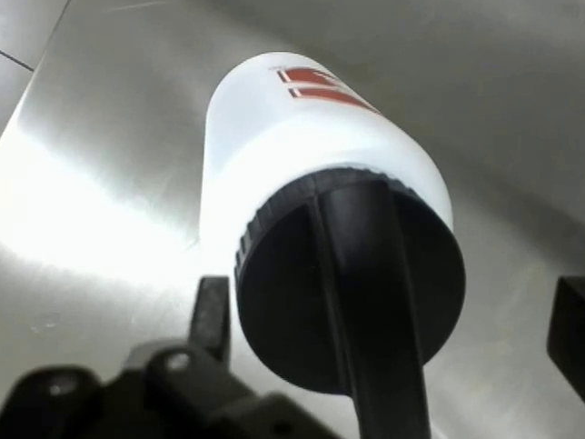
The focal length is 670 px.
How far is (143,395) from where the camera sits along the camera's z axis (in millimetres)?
113

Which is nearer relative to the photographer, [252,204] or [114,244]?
[252,204]

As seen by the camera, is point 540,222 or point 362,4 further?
point 540,222

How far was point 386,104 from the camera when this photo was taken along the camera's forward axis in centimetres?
43.2

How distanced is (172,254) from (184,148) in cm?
7.5

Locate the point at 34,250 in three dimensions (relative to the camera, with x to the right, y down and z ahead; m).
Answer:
(-0.170, 0.020, 0.434)

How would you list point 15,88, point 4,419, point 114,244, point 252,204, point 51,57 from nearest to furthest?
point 4,419 → point 252,204 → point 51,57 → point 114,244 → point 15,88

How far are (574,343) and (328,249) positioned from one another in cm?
6.0

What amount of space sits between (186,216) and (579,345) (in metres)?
0.321

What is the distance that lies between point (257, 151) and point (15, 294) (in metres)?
0.296

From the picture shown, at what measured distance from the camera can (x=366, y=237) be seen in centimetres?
16.3

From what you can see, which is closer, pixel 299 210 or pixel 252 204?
pixel 299 210

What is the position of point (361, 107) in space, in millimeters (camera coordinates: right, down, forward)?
(24, -39, 237)

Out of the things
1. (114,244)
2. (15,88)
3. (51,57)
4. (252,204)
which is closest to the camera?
(252,204)

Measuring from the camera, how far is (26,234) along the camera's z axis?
1.408 feet

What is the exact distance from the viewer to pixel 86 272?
445 mm

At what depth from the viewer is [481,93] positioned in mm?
437

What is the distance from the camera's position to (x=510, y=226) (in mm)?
475

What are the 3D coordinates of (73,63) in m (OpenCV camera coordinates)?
(-0.131, -0.093, 0.395)

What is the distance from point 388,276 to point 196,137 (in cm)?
28.2

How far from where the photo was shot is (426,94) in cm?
43.3

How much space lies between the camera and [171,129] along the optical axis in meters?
0.418

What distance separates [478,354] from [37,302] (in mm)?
324
